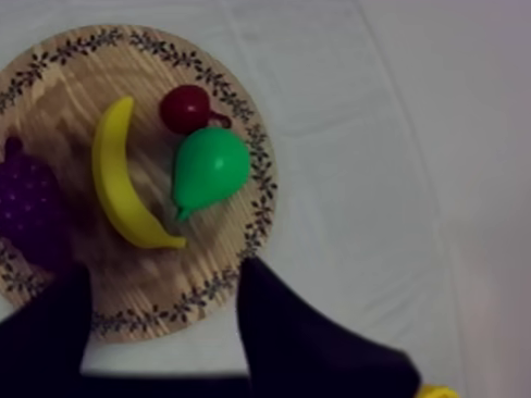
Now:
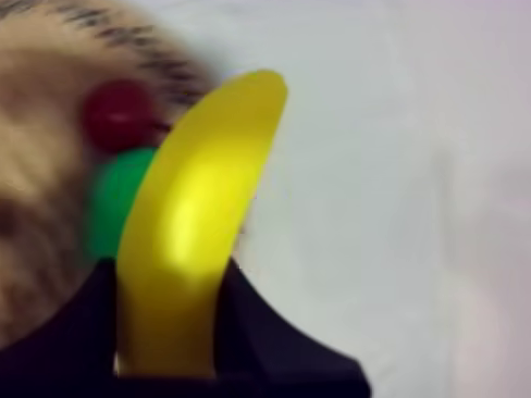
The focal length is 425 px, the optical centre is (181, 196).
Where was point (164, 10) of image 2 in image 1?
[208, 40]
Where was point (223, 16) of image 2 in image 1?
[248, 43]
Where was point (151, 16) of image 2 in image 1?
[200, 45]
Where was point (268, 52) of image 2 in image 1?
[280, 66]
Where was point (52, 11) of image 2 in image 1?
[134, 42]
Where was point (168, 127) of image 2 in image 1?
[222, 117]
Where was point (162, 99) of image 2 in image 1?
[215, 99]
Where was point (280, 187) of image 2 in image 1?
[298, 159]
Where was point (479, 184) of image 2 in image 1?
[452, 151]
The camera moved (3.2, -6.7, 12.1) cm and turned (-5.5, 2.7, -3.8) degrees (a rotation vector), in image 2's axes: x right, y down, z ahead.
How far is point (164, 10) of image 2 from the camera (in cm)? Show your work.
Match in image 1: (208, 40)
Lens distortion: too large to triangulate
Depth ≈ 28.1 cm
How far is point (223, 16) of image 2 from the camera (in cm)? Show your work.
Match in image 1: (248, 43)
Lens distortion: too large to triangulate
Depth ≈ 29.4 cm
